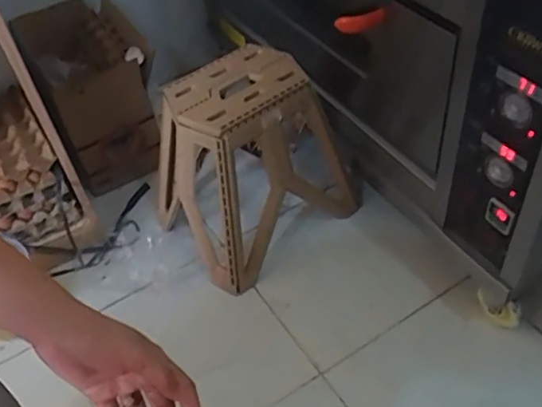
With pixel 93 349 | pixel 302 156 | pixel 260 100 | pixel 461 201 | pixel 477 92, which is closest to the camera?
pixel 93 349

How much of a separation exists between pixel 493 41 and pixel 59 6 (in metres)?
1.05

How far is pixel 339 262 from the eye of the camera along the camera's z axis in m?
1.34

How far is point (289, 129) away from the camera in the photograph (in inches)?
52.03

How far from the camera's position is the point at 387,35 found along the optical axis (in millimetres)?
951

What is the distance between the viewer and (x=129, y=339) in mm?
419

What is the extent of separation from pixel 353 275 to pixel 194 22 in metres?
0.81

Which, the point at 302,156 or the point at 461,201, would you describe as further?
the point at 302,156

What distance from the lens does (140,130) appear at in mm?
1339

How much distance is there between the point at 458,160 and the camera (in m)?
0.96

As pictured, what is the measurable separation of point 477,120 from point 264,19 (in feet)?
1.82

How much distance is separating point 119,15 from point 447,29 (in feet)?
3.03

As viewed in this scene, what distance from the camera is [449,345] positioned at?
113.1 cm

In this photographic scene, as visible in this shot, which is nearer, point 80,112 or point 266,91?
point 266,91

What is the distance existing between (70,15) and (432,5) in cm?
100.8

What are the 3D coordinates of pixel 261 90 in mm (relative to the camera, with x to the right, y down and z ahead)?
(-18, -225, 1151)

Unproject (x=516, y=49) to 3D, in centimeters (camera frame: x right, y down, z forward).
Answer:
(33.9, -21.2, 79.4)

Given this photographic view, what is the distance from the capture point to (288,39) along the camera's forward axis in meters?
1.19

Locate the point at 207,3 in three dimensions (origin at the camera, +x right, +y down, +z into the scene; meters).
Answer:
(-0.171, -0.539, 1.555)

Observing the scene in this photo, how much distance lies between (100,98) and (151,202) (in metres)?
0.28

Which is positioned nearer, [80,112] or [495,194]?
[495,194]

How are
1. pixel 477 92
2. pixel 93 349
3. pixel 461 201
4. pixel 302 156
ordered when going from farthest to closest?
1. pixel 302 156
2. pixel 461 201
3. pixel 477 92
4. pixel 93 349

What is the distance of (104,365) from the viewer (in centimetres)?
41.2
